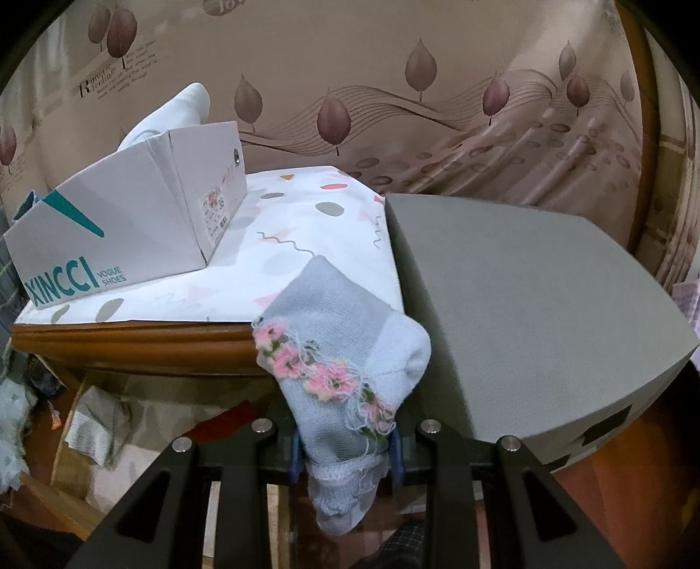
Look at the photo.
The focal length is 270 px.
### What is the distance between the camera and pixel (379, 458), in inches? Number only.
3.2

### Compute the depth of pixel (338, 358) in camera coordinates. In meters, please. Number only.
0.087

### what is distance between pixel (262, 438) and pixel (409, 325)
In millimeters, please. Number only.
64

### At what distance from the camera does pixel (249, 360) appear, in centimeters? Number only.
14.8

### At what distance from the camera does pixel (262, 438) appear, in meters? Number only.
0.072

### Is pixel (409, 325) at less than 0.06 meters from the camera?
No.

